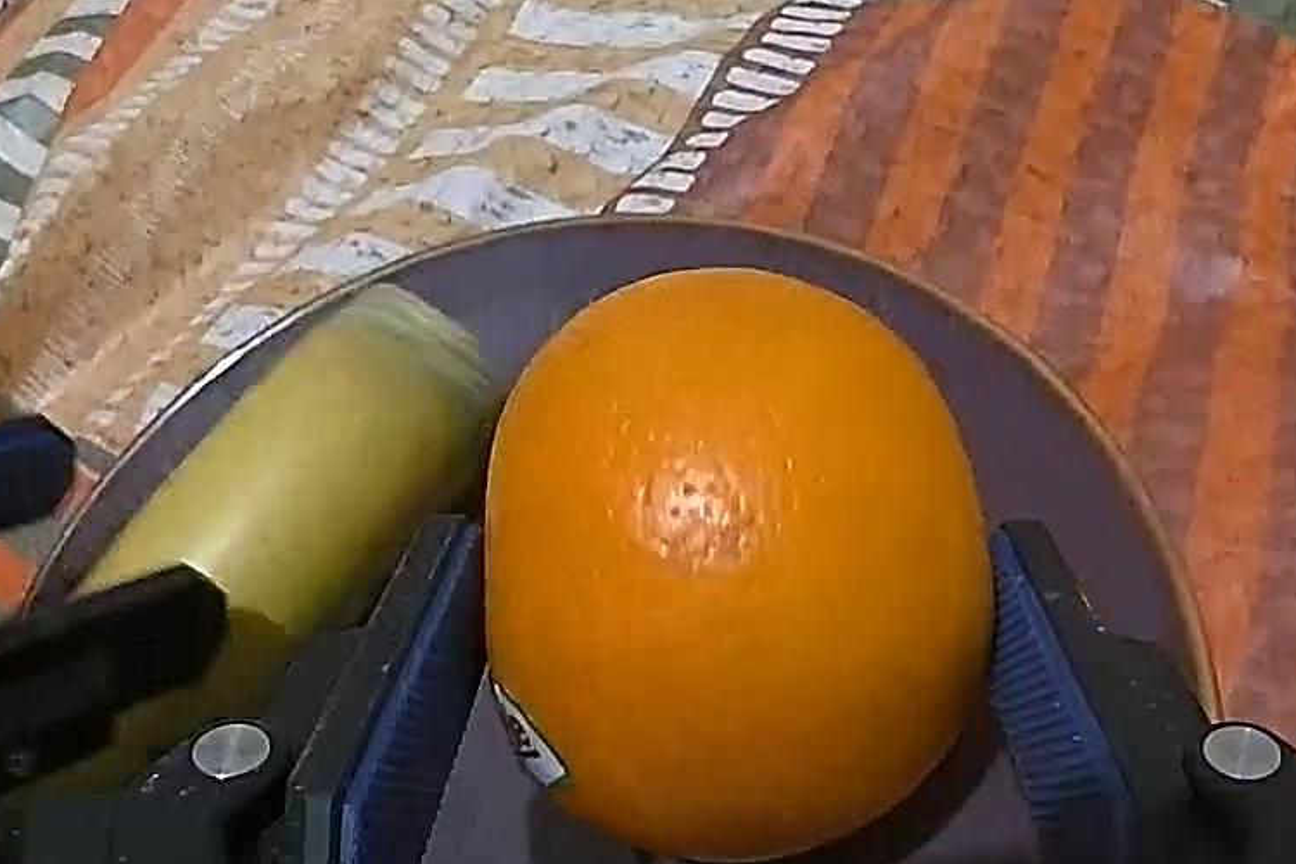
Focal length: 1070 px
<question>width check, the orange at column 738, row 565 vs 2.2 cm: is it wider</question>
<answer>yes</answer>
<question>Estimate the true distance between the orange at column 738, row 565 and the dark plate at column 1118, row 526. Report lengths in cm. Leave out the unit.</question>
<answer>6.3</answer>
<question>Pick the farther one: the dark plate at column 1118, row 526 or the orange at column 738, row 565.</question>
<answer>dark plate</answer>
